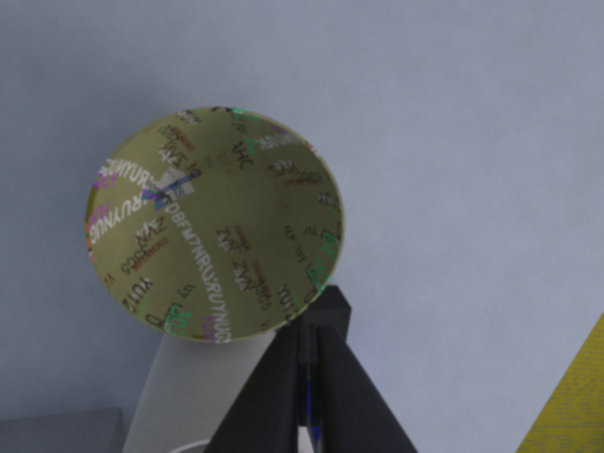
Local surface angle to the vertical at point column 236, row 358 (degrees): 3°
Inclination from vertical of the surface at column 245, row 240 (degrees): 90°
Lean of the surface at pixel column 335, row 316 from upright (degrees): 90°
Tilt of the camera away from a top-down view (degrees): 24°
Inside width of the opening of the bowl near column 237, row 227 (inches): 4.1 inches
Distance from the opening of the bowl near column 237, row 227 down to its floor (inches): 1.9 inches
